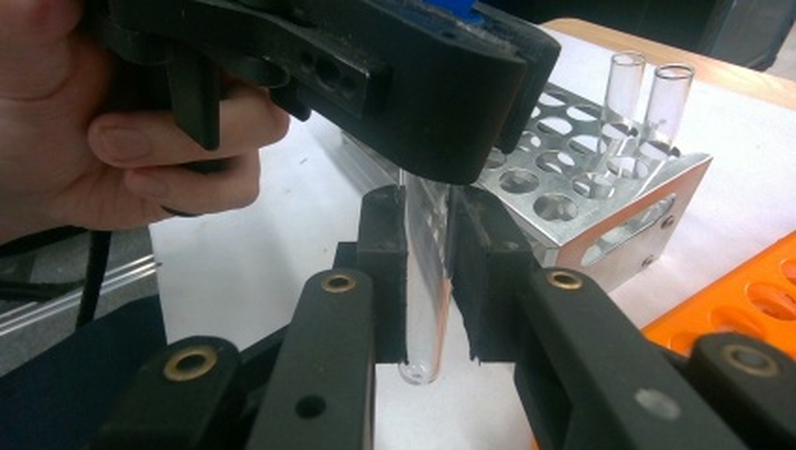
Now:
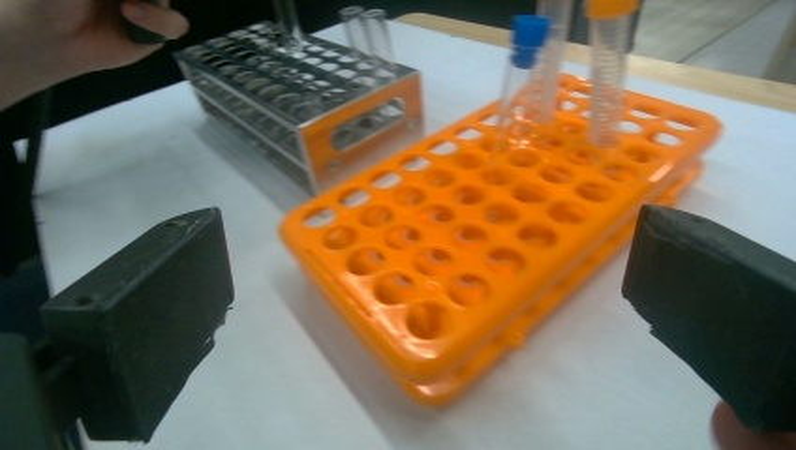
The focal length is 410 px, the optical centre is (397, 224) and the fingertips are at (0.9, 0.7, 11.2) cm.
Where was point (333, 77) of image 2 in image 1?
[572, 147]
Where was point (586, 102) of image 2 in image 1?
out of view
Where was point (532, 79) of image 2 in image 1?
out of view
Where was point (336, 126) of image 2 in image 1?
[595, 238]
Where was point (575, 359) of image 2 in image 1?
out of view
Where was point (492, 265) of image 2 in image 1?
out of view
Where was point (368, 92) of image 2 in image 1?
[646, 189]
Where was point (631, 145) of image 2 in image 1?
out of view
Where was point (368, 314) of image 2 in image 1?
out of view
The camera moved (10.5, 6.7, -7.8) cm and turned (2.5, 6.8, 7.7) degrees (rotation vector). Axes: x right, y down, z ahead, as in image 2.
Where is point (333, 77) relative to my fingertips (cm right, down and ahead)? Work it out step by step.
Same point in image 1: (572, 147)
Lens distortion: small
With the camera's turn undone = (572, 147) rotated by (-2.5, -6.8, -7.7) degrees = (506, 150)
Parallax in x = 506 - 333 = 173 px
Pixels from centre = 506 - 397 = 109 px
Depth = (focal length · move right - pixels from centre · move ahead) / parallax = (410 · 10.5 - 109 · (-7.8)) / 173 = (4305 - (-850.2)) / 173 = 5155.2 / 173 = 29.8 cm
Right of the camera = (x - centre x) · depth / focal length = (333 - 397) · 29.8 / 410 = -4.7 cm
Down from the camera = (y - centre y) · depth / focal length = (77 - 224) · 29.8 / 410 = -10.7 cm
Offset = (right, down, depth) - fingertips = (-4.7, -10.7, 29.8) - (0.9, 0.7, 11.2) = (-5.6, -11.4, 18.6) cm
Between the fingers? no
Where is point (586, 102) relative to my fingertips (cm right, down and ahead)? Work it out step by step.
Same point in image 1: out of view, so can't triangulate
Depth by eye ≈ 27.7 cm
Right of the camera ≈ 12.9 cm
Down from the camera ≈ -8.4 cm
Offset = (right, down, depth) - fingertips = (12.9, -8.4, 27.7) - (0.9, 0.7, 11.2) = (12.0, -9.1, 16.5) cm
Between the fingers? no
